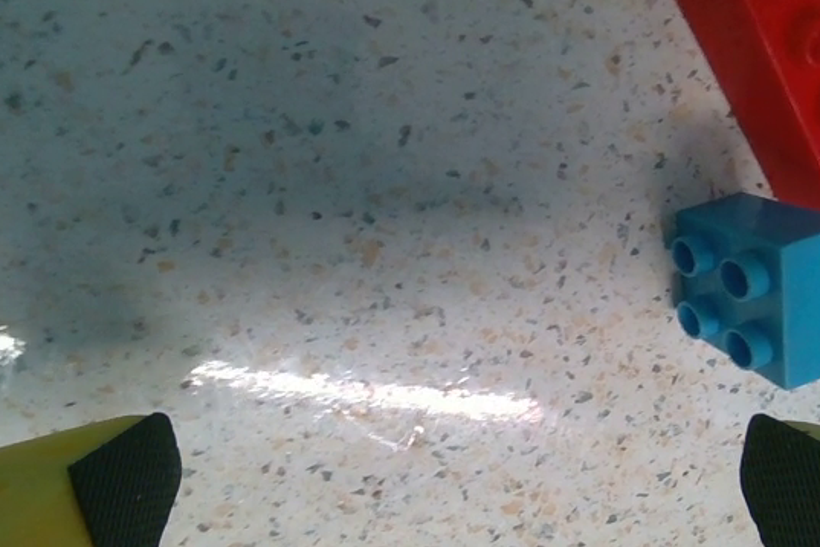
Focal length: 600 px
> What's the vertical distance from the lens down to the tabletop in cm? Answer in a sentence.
It's 11.5 cm up.
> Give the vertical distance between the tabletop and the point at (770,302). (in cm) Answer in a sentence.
Its height is 2.8 cm.
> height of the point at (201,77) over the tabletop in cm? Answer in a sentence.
Its height is 0.0 cm.
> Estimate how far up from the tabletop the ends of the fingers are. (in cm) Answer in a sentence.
I'd estimate 3.8 cm.
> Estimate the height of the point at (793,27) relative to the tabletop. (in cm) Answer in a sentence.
It's 1.9 cm up.
